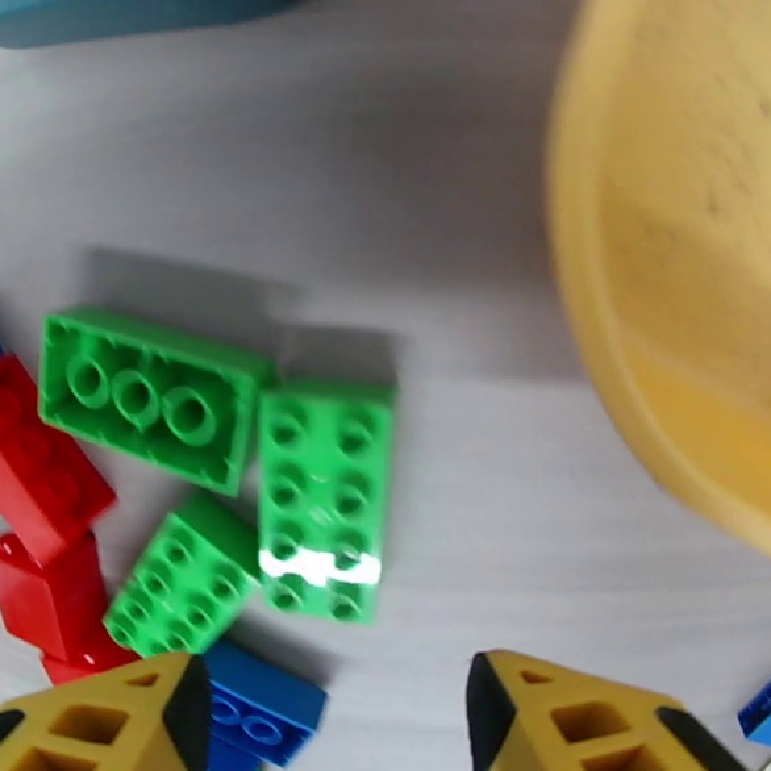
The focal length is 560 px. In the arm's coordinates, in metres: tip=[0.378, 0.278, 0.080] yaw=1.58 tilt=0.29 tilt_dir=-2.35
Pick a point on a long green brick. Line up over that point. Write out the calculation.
Long green brick: pixel (328, 501)
Where the gripper would land: (406, 517)
Error right in the picture ≈ -0.016 m
Error up in the picture ≈ 0.016 m
Picture right, in the arm's axes = (cos(yaw), sin(yaw)) = (cos(1.58), sin(1.58)) = (-0.009, 1.000)
Picture up, in the arm's axes = (-sin(yaw), cos(yaw)) = (-1.000, -0.009)
Move = error right × picture right + error up × picture up = -0.016 × (-0.009, 1.000) + 0.016 × (-1.000, -0.009) = (-0.016, -0.016) m
New position = tip + move = (0.378, 0.278) + (-0.016, -0.016) = (0.362, 0.262) m
Length of the move = √((-0.016)² + (-0.016)²) = 0.023 m
Lined up to begin with (within 0.02 m)? 0.023 ≥ 0.02, so no
